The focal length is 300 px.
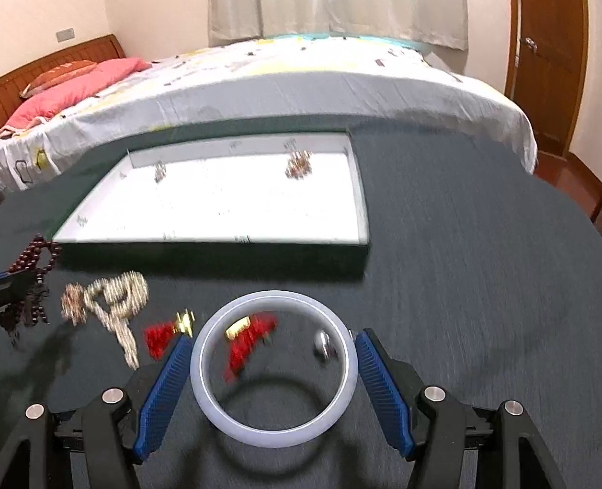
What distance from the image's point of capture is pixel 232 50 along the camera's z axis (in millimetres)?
1278

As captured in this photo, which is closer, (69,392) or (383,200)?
(69,392)

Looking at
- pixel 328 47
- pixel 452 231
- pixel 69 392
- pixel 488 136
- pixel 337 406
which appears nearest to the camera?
pixel 337 406

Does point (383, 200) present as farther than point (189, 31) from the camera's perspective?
No

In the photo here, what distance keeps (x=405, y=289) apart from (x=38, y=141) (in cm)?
113.7

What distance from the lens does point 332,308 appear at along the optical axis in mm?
205

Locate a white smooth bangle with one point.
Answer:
(274, 369)

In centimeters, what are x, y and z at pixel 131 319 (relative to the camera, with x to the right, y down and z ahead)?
(-13.4, 5.9, 20.0)

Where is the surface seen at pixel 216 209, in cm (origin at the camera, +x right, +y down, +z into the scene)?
(-8.8, -3.7, 29.8)

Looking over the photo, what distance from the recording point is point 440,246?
0.247 meters

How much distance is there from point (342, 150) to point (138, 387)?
0.355m

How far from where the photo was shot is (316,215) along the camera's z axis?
0.280m

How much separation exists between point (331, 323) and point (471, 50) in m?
2.205

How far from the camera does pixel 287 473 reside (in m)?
0.123

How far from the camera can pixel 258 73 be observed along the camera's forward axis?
20.94 inches

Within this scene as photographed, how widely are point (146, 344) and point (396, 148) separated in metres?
0.403

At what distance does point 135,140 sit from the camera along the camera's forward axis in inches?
21.77

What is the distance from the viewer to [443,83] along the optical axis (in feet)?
1.555
